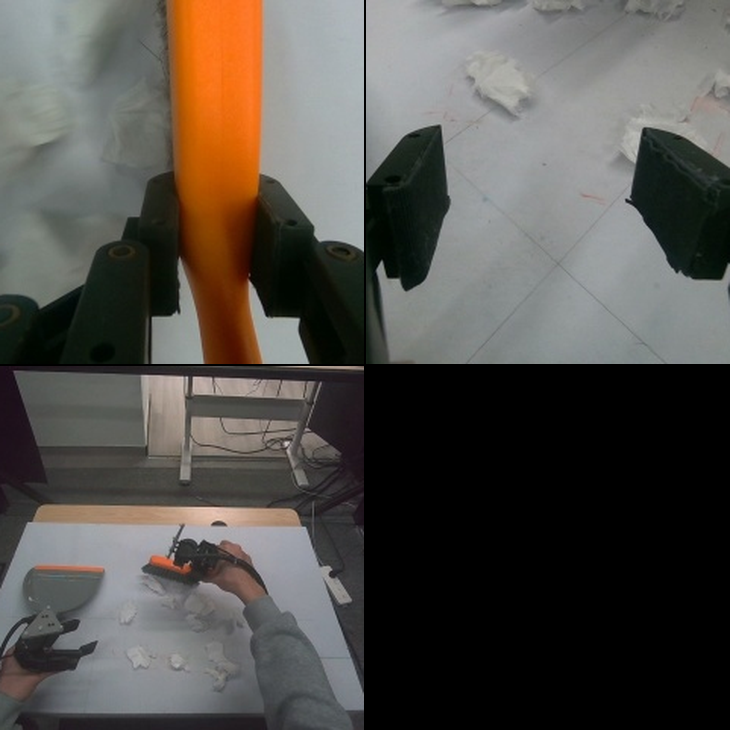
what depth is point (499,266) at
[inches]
6.1

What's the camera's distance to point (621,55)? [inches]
9.6

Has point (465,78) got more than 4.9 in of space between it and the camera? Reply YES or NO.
YES

